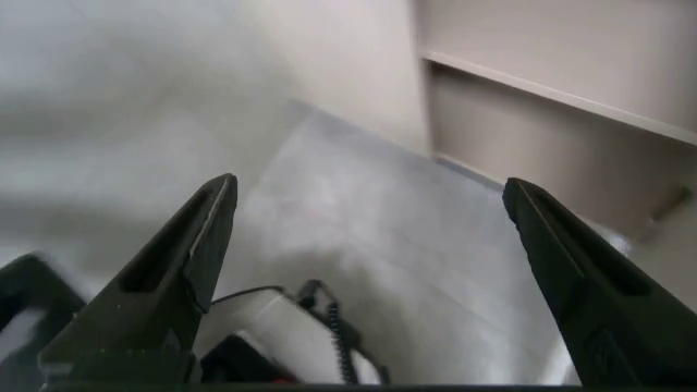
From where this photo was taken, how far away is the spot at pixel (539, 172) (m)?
approx. 0.688 m
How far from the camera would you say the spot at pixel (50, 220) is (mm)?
approx. 658 mm
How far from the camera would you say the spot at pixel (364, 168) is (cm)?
approx. 96.3 cm
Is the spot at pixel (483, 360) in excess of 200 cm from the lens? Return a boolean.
false
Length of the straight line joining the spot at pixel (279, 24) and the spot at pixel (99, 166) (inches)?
approx. 17.0 in
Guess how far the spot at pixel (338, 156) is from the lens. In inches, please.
approx. 39.4 in
